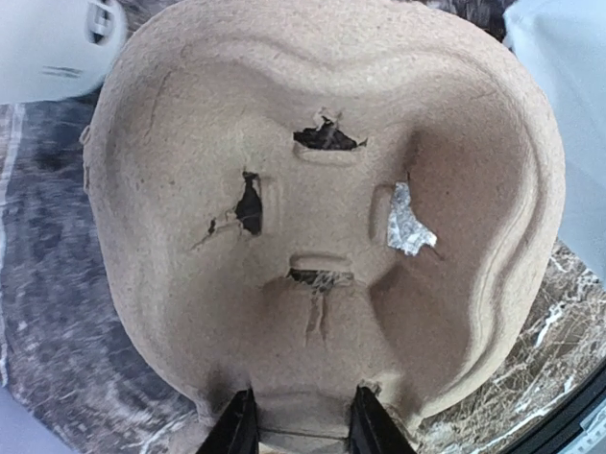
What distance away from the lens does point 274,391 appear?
0.084 metres

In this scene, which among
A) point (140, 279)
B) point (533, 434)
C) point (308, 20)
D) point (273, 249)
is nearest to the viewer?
point (308, 20)

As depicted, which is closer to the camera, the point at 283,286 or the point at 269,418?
the point at 269,418

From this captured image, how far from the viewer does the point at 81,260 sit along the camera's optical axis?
16.2cm

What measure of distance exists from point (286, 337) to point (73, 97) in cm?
16.4

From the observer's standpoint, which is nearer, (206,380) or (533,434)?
(206,380)

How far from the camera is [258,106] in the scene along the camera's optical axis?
2.98 inches

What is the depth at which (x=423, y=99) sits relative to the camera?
63 millimetres

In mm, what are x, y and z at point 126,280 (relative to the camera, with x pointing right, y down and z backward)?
(-42, 13, -71)

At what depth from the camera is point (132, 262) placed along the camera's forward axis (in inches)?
2.77

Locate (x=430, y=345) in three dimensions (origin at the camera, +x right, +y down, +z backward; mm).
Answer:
(36, 33, -83)

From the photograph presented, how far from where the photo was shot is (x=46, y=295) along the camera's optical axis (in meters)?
0.171

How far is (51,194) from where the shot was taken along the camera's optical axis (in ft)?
0.503

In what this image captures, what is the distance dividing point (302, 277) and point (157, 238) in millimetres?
57

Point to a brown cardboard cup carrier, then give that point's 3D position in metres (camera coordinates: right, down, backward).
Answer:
[314, 219], at (0.004, -0.003, -0.108)

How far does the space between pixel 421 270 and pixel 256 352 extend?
0.180 feet

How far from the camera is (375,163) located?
99 mm

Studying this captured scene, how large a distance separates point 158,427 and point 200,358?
17.1 cm
